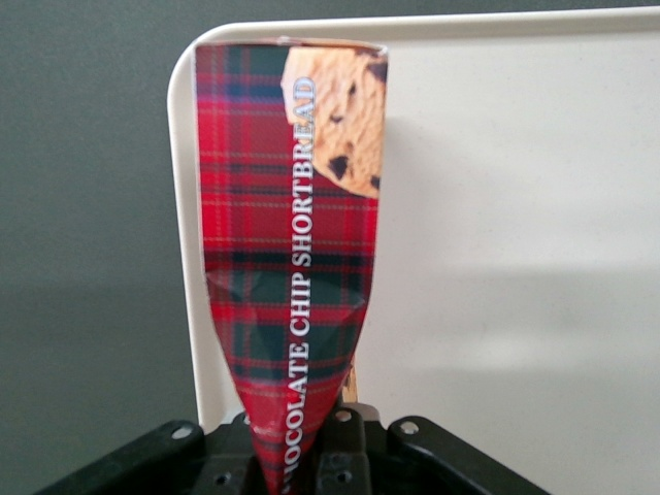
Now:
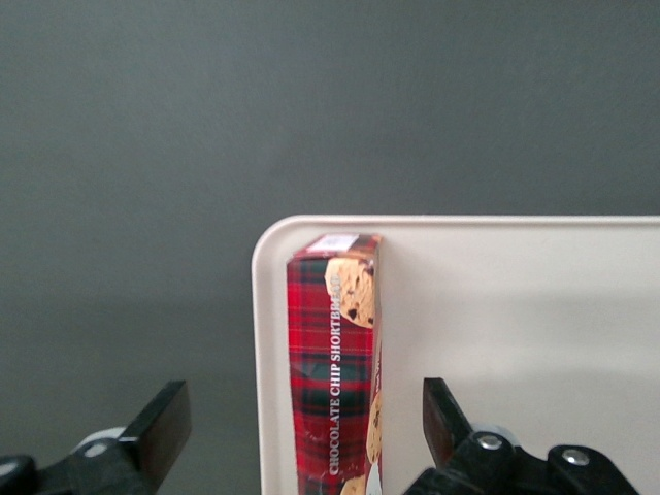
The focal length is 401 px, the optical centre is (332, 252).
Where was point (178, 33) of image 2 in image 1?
out of view
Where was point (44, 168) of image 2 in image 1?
out of view
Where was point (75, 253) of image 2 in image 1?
out of view
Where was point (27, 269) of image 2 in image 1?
out of view
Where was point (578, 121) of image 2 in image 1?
out of view
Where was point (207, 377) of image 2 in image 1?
[135, 281]
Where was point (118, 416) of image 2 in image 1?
[21, 339]
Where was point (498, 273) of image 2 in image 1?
[504, 120]
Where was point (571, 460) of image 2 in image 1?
on the gripper
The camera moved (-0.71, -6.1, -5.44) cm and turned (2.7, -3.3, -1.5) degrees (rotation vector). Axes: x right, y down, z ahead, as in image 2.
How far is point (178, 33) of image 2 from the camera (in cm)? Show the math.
Same point in image 1: out of view, so can't triangulate
Depth by eye ≈ 22.7 cm
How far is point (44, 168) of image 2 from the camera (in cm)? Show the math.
Same point in image 1: out of view, so can't triangulate
Depth by eye ≈ 24.9 cm
